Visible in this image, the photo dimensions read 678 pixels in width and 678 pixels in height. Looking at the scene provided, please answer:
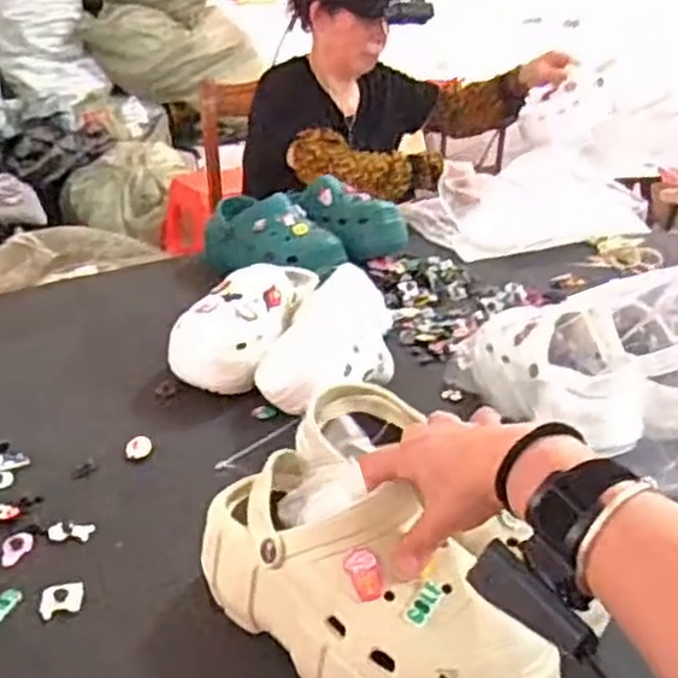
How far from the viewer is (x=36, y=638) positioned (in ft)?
1.90

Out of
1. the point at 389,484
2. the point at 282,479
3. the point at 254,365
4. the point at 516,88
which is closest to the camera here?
the point at 389,484

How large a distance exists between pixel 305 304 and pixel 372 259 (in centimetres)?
29.4

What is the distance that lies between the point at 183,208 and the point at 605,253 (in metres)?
1.79

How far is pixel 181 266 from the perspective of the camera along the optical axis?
127.8cm

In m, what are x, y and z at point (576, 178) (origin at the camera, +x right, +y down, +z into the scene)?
(0.427, -0.288, 1.501)

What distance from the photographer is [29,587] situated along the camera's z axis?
2.049 feet

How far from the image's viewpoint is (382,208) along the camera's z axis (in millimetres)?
1223

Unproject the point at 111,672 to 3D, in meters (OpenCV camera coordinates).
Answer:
(-0.151, 0.222, 0.550)

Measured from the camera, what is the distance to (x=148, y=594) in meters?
0.62

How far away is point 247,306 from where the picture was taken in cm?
91.2

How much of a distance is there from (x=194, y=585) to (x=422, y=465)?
0.739 ft

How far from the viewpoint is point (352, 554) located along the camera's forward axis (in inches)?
20.75

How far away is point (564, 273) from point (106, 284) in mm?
696

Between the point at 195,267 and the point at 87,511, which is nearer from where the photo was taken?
the point at 87,511

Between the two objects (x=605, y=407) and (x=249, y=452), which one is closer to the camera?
(x=249, y=452)

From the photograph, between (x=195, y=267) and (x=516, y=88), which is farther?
(x=516, y=88)

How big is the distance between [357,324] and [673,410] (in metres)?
0.34

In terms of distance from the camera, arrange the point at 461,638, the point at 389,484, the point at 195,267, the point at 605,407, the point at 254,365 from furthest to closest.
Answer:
the point at 195,267
the point at 254,365
the point at 605,407
the point at 389,484
the point at 461,638

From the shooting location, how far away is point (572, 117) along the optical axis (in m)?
1.53

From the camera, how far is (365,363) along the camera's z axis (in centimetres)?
85.9

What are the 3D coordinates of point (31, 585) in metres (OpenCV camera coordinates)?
(-0.233, 0.187, 0.627)

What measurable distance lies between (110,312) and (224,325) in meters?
0.38
